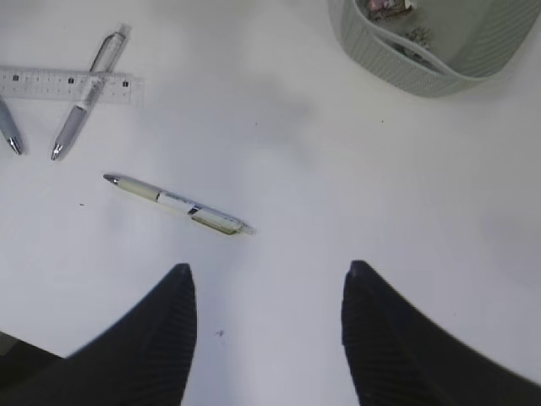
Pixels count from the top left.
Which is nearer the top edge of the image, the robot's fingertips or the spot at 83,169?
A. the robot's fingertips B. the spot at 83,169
B.

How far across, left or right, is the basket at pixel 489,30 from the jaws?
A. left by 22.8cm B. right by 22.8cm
B.

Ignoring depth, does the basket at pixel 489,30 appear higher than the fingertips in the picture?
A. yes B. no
A.

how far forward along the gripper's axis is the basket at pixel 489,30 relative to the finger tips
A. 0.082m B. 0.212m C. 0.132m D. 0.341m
D.

